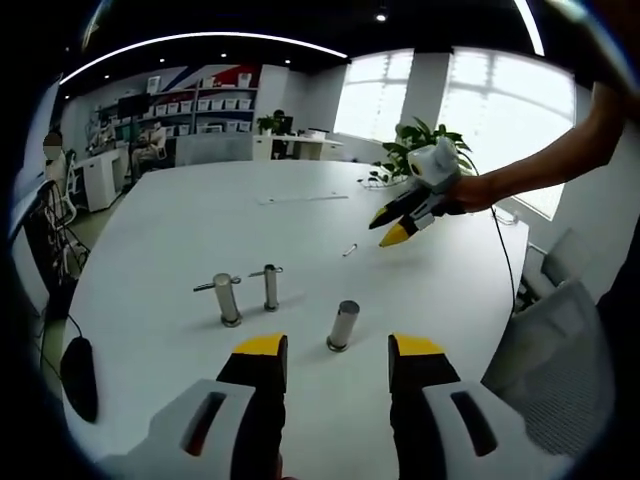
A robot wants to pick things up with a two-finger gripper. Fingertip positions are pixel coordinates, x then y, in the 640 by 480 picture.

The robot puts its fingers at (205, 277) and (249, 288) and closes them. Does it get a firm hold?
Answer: No

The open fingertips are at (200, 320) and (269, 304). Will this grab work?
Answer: No

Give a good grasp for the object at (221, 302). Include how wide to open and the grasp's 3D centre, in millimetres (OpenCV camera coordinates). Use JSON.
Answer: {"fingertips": [[188, 305], [254, 296]], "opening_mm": 77, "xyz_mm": [-121, 61, 197]}

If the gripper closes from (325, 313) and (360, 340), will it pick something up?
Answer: Yes

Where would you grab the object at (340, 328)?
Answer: [[337, 308], [349, 346]]

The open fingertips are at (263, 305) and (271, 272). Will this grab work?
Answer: Yes

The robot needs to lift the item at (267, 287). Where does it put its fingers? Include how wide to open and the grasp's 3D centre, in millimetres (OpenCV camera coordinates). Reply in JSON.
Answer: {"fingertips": [[260, 304], [277, 273]], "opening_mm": 56, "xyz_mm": [-75, 51, 233]}

